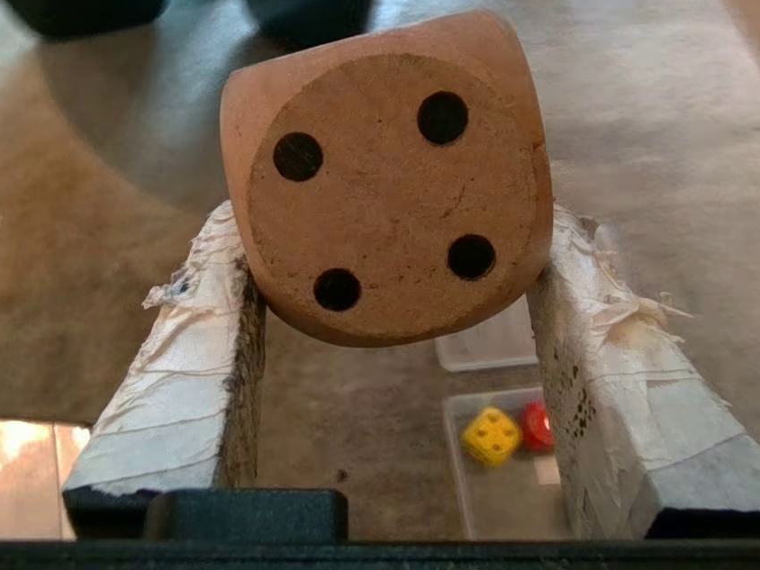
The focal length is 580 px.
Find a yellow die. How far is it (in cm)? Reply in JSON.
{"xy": [490, 438], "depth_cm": 67.9}
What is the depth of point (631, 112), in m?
0.942
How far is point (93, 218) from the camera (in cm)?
85.1
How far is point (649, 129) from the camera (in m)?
0.927
